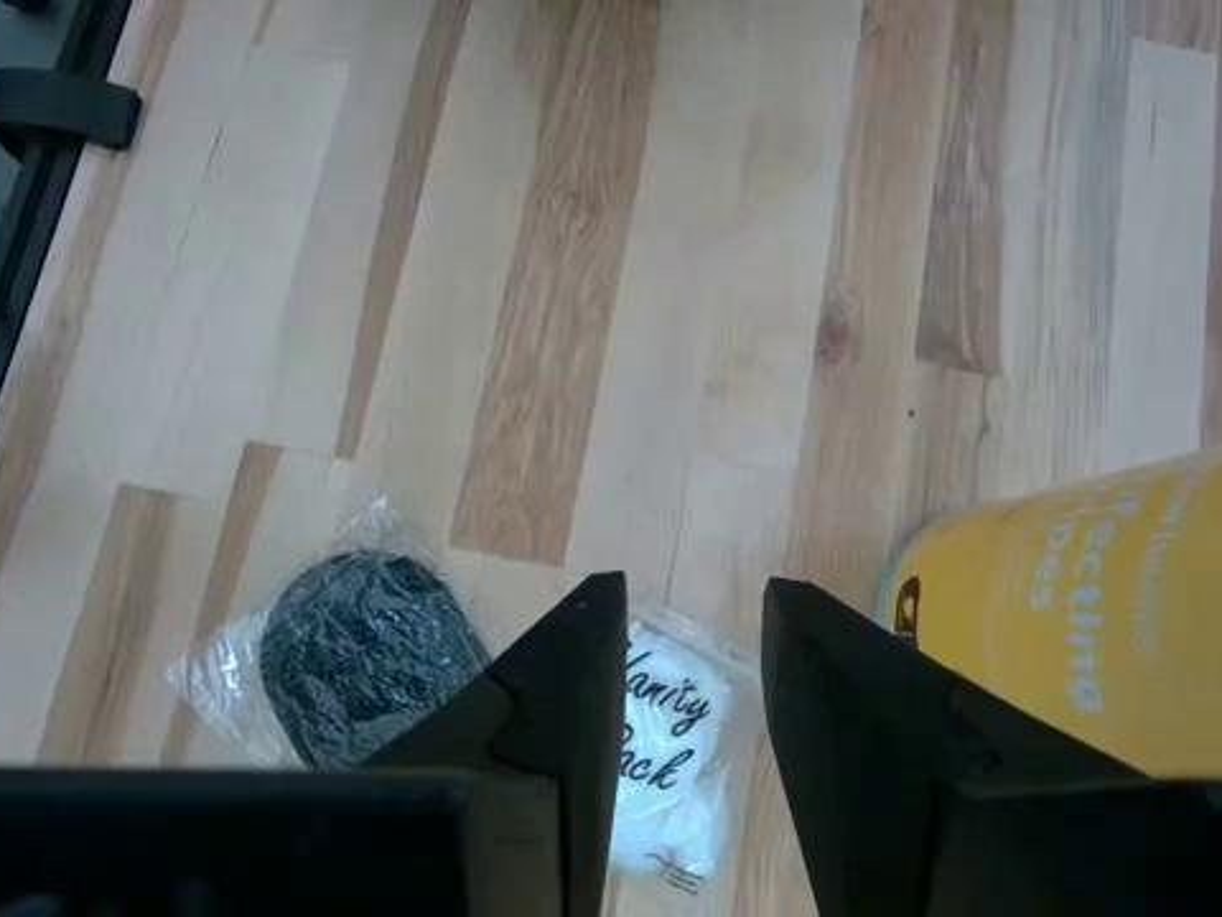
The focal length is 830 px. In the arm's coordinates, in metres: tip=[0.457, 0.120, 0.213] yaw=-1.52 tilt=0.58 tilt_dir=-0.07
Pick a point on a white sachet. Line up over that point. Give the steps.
White sachet: pixel (663, 739)
Where the gripper would land: (600, 629)
Error right in the image ≈ 0.021 m
Error up in the image ≈ -0.039 m
Image right, in the arm's axes = (cos(yaw), sin(yaw)) = (cos(-1.52), sin(-1.52)) = (0.051, -0.999)
Image up, in the arm's axes = (-sin(yaw), cos(yaw)) = (0.999, 0.051)
Move = error right × image right + error up × image up = 0.021 × (0.051, -0.999) + (-0.039) × (0.999, 0.051) = (-0.038, -0.023) m
Goal = tip + move = (0.457, 0.120) + (-0.038, -0.023) = (0.419, 0.097) m
Length of the move = √((-0.038)² + (-0.023)²) = 0.044 m
Lined up to begin with (within 0.02 m)? 0.044 ≥ 0.02, so no
